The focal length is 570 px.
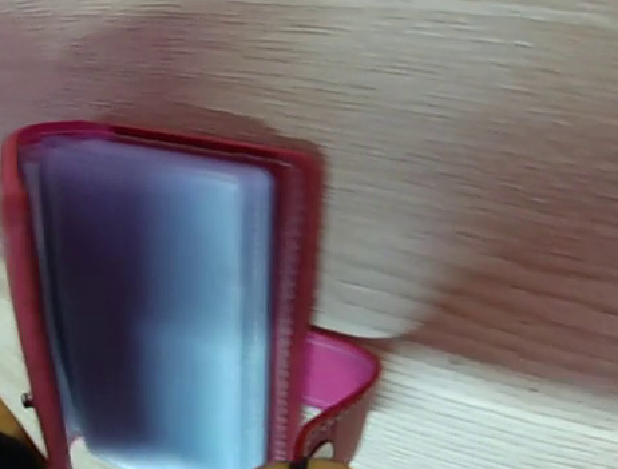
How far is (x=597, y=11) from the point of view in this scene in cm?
8.5

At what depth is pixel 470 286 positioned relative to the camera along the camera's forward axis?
0.366 ft

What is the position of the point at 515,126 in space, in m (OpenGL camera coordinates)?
(0.038, 0.020, -0.098)

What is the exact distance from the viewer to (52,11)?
0.454 ft

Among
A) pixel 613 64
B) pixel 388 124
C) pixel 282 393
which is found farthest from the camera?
pixel 282 393

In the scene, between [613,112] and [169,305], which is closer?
[613,112]

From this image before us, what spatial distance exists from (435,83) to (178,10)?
6.2 cm

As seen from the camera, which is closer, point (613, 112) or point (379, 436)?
point (613, 112)

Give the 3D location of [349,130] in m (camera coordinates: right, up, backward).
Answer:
(0.008, 0.021, -0.113)

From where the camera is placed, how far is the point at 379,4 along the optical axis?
0.335ft

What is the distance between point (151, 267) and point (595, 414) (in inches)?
4.11

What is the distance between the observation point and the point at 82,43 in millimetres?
136

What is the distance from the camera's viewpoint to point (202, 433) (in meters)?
0.136

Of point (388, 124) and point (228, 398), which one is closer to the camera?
point (388, 124)

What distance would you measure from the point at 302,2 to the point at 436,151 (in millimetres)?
41

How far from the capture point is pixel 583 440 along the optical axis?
109 mm

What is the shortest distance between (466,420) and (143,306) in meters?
0.079

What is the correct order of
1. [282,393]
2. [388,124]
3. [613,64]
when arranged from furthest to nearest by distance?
[282,393]
[388,124]
[613,64]

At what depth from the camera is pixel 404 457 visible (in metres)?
0.131

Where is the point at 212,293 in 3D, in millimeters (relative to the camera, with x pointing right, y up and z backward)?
(-21, -13, -121)

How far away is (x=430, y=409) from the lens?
12.4 cm

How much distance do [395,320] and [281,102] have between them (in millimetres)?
53

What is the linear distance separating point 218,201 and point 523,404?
79 millimetres
